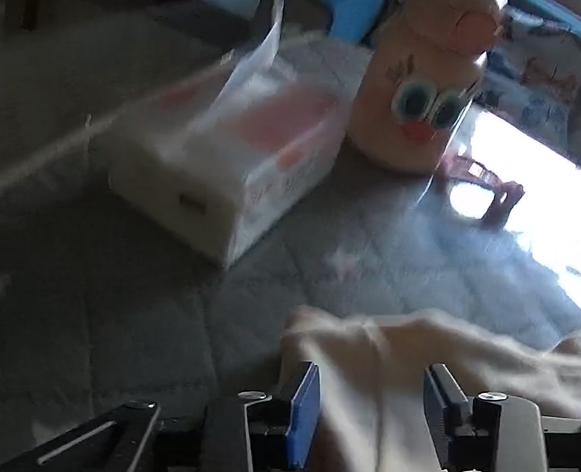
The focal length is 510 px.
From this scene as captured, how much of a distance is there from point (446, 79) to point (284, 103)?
0.12m

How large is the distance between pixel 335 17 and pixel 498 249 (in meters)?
1.00

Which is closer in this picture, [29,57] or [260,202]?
[260,202]

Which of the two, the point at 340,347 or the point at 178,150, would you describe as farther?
the point at 178,150

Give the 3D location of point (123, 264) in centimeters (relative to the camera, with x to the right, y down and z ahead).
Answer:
(-8.2, 1.3, 24.0)

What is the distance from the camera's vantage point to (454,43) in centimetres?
30.3

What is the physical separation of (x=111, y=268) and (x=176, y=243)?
0.126 feet

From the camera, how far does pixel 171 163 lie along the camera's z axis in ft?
0.77

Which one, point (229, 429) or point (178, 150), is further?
point (178, 150)

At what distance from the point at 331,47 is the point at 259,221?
1.114 feet

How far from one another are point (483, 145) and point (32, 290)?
1.332ft

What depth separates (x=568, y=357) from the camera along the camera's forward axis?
0.792ft

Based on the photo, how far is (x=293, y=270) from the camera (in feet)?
0.88

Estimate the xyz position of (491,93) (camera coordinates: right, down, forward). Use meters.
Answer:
(0.586, -0.431, 1.398)

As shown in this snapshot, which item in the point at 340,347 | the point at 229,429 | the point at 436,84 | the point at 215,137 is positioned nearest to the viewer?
the point at 229,429

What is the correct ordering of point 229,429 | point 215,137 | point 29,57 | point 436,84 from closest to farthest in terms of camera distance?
1. point 229,429
2. point 215,137
3. point 436,84
4. point 29,57

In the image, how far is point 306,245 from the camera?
0.29 metres

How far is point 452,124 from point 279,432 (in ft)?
0.97

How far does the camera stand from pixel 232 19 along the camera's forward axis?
2342 millimetres

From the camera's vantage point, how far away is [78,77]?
5.379ft

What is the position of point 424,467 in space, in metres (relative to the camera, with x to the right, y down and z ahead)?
(0.048, 0.087, 0.172)

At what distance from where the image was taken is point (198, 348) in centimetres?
21.9

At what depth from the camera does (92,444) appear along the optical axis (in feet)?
0.27
